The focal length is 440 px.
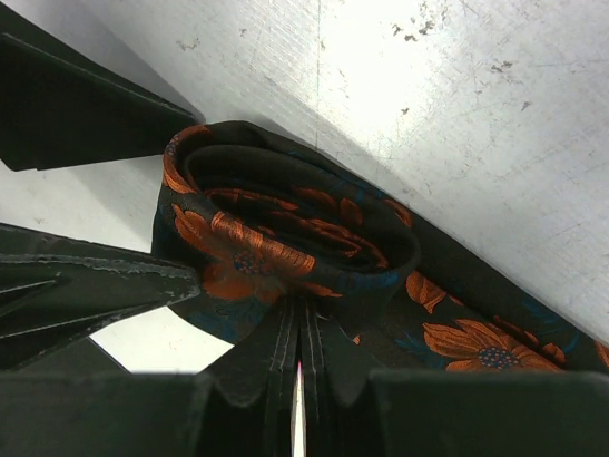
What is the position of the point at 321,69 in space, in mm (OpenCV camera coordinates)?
(5, -50, 139)

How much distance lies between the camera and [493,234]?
5.52 inches

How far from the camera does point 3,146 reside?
0.518ft

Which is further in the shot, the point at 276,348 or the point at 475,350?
the point at 475,350

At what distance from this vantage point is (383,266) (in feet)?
0.47

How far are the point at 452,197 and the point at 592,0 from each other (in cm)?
6.1

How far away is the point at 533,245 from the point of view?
0.448 ft

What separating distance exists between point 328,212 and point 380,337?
0.179 ft

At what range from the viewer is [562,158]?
0.12m

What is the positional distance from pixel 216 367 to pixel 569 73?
11.2 centimetres

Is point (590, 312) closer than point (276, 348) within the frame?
No

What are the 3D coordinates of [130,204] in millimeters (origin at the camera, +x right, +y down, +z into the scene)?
(-82, -11, 207)

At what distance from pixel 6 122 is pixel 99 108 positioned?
33 mm

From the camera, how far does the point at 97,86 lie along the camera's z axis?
14.5cm

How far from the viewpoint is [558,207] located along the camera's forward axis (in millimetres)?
128

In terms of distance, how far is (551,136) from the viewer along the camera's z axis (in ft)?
0.40

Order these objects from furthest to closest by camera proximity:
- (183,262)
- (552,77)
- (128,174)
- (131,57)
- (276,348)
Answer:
(128,174)
(131,57)
(183,262)
(552,77)
(276,348)
